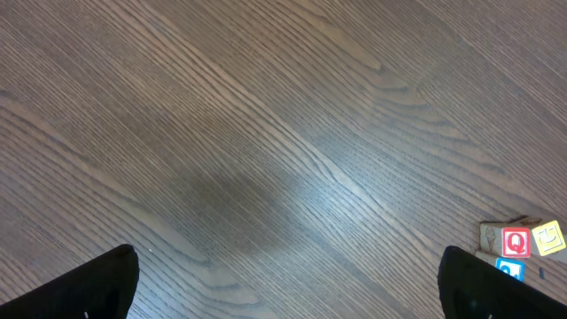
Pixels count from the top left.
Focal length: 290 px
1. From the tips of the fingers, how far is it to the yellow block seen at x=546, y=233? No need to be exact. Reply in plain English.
From the end effector fingertips to the yellow block seen at x=546, y=233 it is 14 inches.
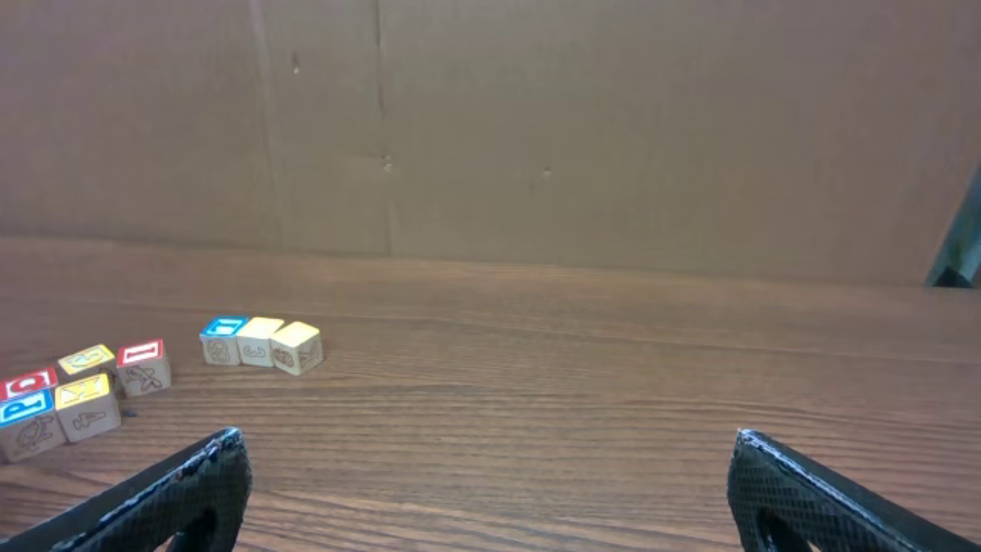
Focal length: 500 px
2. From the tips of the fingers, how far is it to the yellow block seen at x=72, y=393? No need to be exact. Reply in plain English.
From the end effector fingertips to the yellow block seen at x=72, y=393 it is 15 inches.
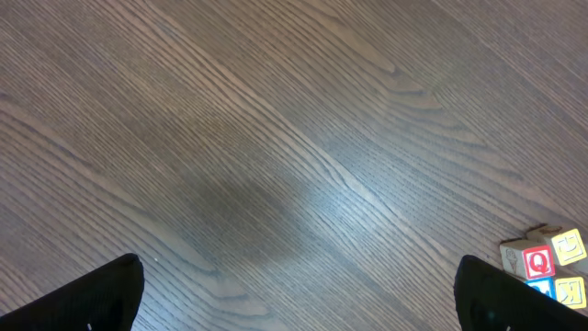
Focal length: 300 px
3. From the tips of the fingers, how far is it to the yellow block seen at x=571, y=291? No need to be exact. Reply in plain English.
From the end effector fingertips to the yellow block seen at x=571, y=291 it is 14 inches.
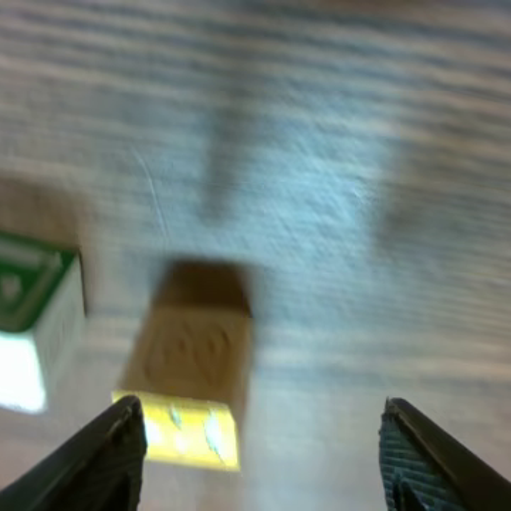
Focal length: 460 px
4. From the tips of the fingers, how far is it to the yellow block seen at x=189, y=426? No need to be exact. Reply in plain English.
From the end effector fingertips to the yellow block seen at x=189, y=426 it is 1 inch.
